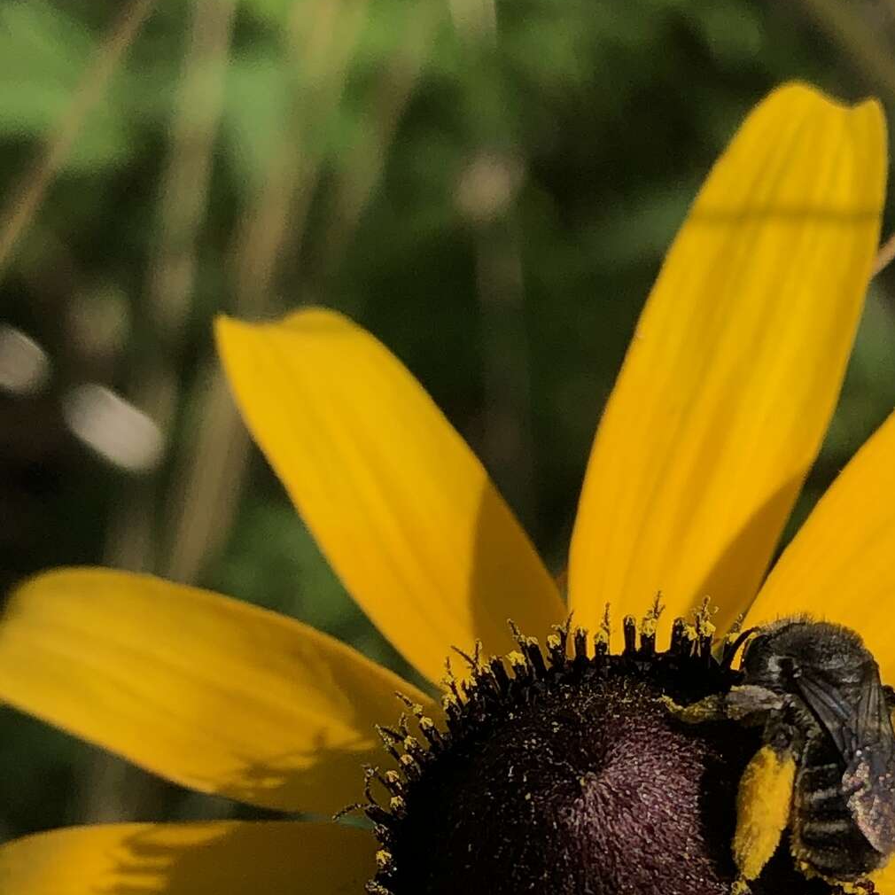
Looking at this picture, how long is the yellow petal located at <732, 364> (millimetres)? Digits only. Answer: 21
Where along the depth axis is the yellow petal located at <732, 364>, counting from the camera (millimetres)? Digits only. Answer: 100
